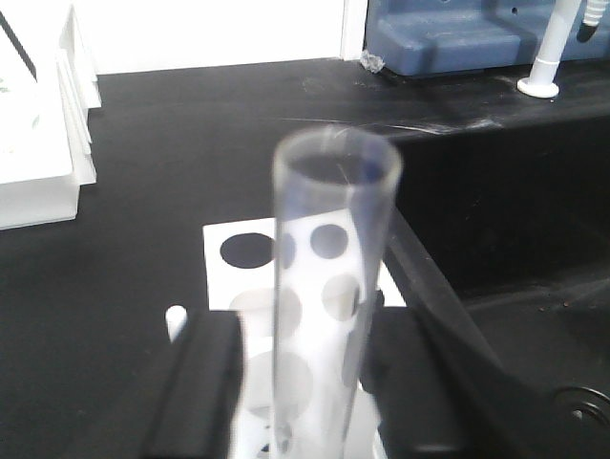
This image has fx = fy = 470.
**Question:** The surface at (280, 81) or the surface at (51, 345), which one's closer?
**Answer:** surface at (51, 345)

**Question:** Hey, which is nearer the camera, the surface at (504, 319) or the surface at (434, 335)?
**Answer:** surface at (434, 335)

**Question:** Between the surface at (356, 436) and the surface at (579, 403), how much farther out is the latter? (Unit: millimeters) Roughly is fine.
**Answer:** 320

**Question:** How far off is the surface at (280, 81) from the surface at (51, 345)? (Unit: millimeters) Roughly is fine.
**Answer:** 379

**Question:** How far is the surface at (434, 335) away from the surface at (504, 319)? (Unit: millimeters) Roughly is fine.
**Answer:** 601

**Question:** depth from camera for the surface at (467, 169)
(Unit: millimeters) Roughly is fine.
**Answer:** 503

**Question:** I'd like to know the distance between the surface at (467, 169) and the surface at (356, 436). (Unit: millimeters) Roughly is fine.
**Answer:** 370

